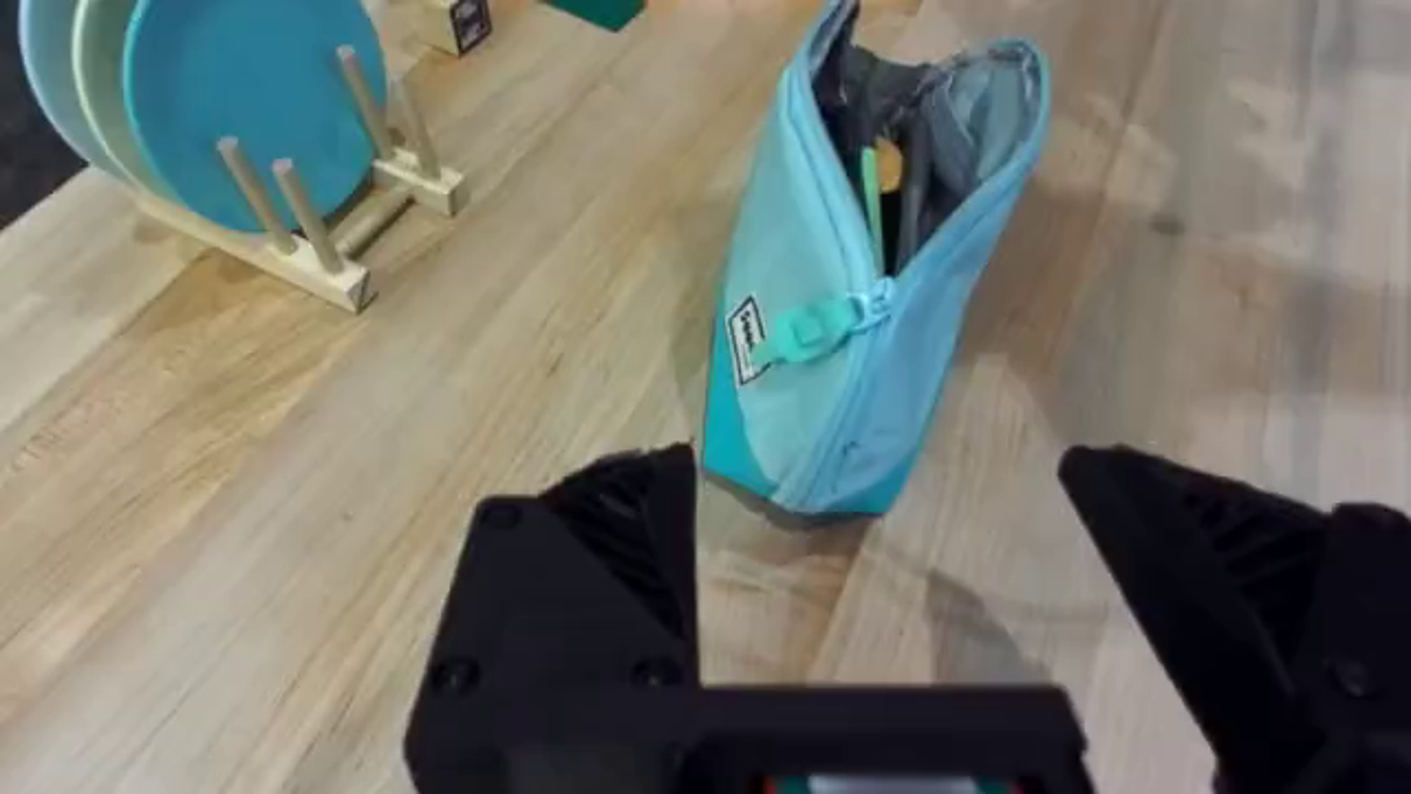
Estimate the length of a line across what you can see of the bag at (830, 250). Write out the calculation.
Actual span: about 9.0 cm
Opposite edges: (740, 220), (968, 296)
Span in pixels = sqrt((968 - 740)^2 + (296 - 220)^2) = 240 px
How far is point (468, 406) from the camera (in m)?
0.330
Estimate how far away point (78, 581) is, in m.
0.285
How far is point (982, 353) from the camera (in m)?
0.357
